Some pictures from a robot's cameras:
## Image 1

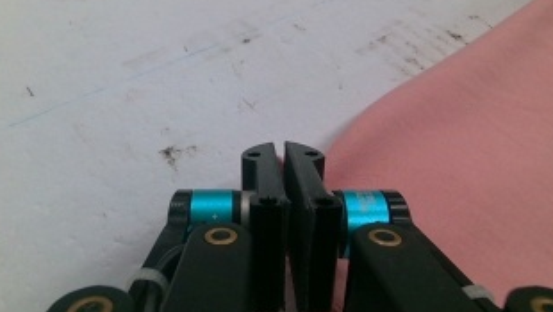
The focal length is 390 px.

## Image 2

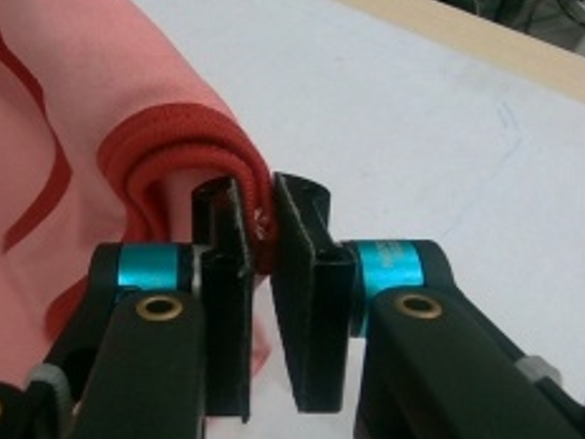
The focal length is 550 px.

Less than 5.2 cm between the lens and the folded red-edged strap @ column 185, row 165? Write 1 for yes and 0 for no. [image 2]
0
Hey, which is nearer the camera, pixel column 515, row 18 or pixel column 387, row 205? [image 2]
pixel column 387, row 205
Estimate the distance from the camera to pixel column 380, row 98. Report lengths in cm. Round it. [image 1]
18
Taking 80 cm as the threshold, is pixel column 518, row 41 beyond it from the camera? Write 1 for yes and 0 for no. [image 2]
0
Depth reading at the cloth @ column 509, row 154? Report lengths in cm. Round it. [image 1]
17
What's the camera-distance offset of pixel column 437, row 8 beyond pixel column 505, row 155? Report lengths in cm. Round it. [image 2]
11
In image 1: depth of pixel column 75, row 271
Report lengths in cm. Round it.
10
